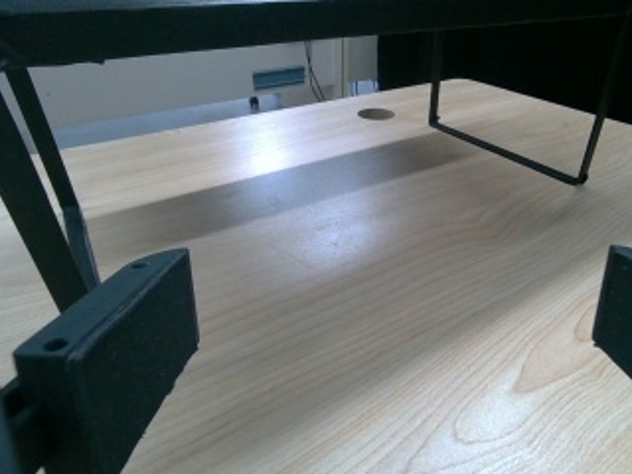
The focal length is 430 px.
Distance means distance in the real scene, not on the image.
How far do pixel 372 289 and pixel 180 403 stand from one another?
0.376 feet

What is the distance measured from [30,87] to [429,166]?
0.996 ft

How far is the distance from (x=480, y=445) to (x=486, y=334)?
0.062 meters

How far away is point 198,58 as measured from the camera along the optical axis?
4.632ft

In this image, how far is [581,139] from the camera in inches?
17.06

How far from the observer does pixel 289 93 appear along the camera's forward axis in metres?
1.644

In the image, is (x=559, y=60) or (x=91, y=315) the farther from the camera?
(x=559, y=60)

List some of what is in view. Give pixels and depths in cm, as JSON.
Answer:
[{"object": "rack", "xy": [28, 198], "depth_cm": 15.0}]

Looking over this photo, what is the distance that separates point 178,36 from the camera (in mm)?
150

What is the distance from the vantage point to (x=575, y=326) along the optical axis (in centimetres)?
21.2

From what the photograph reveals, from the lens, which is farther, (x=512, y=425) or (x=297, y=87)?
(x=297, y=87)

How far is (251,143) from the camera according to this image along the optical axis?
44.7cm

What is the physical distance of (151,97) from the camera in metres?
1.420

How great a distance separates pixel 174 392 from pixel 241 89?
147.2cm

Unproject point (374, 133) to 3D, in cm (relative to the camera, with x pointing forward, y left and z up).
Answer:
(46.5, -6.4, 11.3)

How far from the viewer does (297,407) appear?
0.183 m

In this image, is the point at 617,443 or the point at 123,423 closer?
the point at 123,423

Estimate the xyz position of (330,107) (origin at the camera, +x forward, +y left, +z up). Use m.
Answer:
(0.548, -0.020, 0.165)
